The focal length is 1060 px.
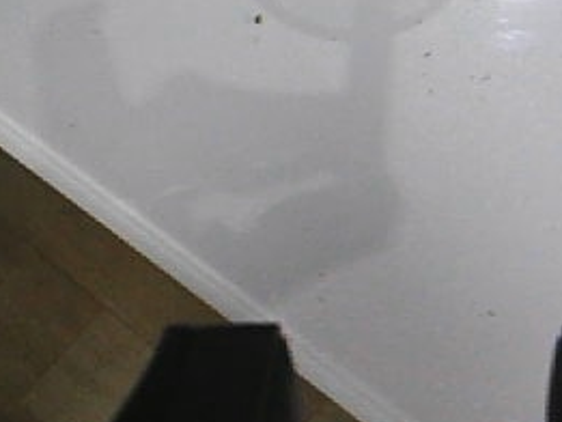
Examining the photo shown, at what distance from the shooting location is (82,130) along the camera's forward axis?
1.275 feet

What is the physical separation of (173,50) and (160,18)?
15 mm

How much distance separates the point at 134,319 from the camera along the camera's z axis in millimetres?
1186

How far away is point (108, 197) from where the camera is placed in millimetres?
379

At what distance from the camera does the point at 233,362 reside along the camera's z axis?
10.3cm

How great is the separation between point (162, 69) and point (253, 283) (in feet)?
0.291

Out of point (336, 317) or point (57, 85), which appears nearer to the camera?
point (336, 317)

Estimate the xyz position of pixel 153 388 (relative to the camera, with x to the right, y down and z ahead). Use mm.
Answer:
(-11, 16, 101)

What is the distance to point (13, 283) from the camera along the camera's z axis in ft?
3.984

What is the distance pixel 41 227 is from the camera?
4.044ft

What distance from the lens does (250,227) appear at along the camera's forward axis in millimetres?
371

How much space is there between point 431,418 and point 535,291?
0.179 ft

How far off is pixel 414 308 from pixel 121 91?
133mm

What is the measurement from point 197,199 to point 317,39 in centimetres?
7.5

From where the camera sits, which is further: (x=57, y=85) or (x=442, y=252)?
(x=57, y=85)

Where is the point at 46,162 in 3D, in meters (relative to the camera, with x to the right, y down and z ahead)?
(-0.082, -0.018, 0.386)

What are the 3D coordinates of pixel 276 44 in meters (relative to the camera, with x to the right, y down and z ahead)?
(-0.002, -0.062, 0.393)

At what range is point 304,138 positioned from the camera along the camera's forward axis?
0.380 metres

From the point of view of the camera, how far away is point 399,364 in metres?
0.350

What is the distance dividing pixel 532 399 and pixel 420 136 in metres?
0.099

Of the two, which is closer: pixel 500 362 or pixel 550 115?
pixel 500 362
